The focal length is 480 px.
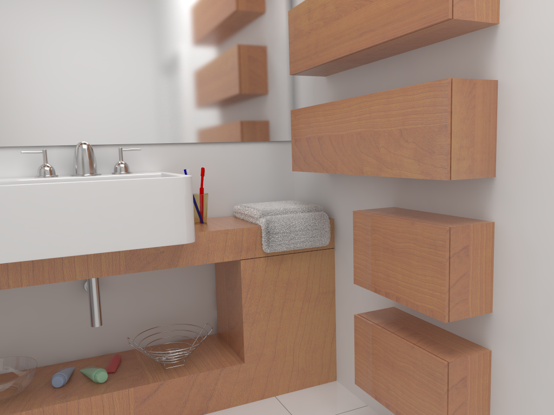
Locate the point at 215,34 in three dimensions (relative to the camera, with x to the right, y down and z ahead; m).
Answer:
(-0.26, -0.75, 2.07)

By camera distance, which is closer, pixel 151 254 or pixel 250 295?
pixel 151 254

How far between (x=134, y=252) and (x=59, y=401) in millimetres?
563

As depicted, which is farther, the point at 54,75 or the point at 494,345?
the point at 54,75

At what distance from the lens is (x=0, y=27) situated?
1.74 meters

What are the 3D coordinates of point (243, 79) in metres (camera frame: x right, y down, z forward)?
(-0.15, -0.57, 2.14)

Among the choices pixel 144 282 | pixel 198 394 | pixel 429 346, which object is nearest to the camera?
pixel 429 346

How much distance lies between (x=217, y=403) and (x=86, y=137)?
3.82 feet

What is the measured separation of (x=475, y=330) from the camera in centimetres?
134

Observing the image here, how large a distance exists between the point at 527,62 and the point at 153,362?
5.41 feet

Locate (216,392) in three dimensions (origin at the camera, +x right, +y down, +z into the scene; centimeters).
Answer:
(-23, 71, 185)

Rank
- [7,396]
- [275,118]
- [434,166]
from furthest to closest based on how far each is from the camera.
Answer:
[275,118]
[7,396]
[434,166]

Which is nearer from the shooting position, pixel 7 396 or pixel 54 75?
pixel 7 396

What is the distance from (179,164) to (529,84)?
4.54 feet

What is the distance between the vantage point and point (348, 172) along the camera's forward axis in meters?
1.57

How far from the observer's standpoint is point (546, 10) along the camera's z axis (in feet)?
3.53

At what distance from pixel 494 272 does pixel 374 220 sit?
1.19ft

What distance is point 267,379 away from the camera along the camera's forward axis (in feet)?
6.36

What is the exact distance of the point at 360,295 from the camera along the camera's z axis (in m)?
1.85

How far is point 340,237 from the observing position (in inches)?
77.3

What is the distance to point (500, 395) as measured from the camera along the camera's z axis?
1.27 m

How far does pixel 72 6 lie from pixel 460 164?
60.8 inches

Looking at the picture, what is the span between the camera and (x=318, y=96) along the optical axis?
2.04 metres
